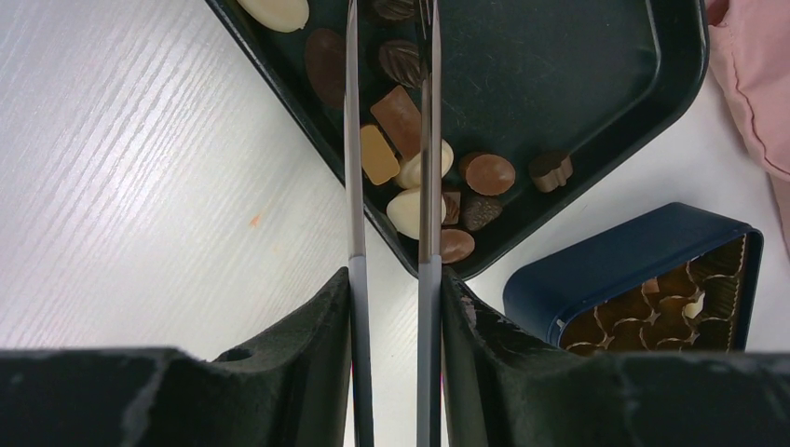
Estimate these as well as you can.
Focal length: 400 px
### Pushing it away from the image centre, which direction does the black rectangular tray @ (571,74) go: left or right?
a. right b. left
a

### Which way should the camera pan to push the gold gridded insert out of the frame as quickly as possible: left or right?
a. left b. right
a

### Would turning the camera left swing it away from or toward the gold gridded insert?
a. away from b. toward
a

